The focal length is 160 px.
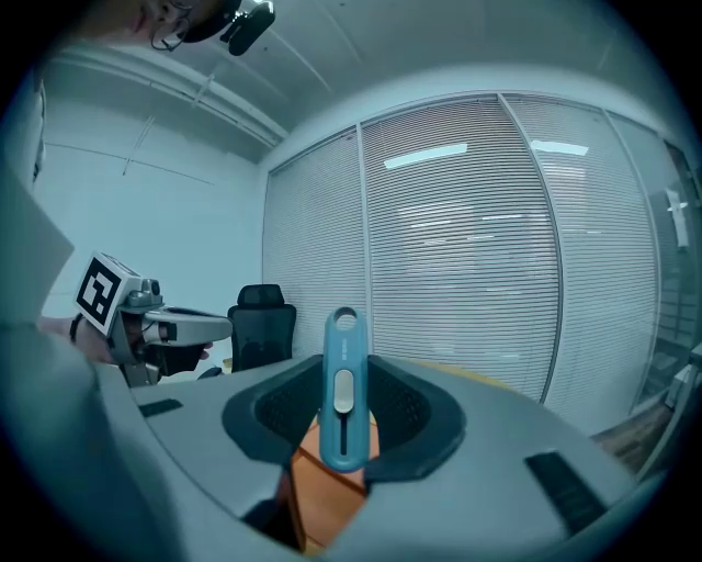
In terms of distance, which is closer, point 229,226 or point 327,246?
point 327,246

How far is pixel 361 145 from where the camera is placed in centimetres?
104.7

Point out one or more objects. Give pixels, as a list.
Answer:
- knife [342, 384]
- box [323, 494]

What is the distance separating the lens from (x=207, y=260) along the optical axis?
50.14 inches

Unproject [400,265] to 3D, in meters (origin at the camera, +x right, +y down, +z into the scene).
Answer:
(0.287, -0.067, 0.928)

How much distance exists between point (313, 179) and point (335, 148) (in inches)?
12.66

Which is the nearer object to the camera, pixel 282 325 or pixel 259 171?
pixel 282 325

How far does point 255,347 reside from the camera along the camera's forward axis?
1.06m

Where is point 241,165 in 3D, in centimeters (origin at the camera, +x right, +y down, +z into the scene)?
(-129.0, -132.0, 153.2)

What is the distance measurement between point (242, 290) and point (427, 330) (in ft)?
4.28

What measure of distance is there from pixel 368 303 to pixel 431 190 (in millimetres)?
771

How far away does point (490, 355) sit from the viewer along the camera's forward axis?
678 millimetres

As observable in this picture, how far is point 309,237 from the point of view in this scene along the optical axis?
1272 mm

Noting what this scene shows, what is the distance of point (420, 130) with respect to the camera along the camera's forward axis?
850 millimetres

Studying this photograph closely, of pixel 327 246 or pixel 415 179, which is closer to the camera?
pixel 415 179

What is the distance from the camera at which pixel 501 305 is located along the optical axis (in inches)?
26.34

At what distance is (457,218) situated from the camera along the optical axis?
2.552 feet

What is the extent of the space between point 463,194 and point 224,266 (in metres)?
2.02
